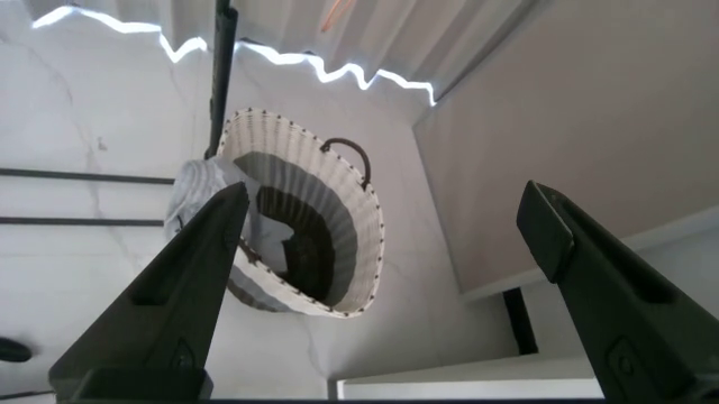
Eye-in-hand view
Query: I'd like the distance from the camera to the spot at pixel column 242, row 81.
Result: About 141.8 cm.
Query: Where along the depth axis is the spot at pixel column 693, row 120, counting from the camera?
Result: About 84.5 cm.
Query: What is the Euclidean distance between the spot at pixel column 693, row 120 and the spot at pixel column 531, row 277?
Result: About 57.9 cm.
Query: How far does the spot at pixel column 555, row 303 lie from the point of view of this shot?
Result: About 126.1 cm.
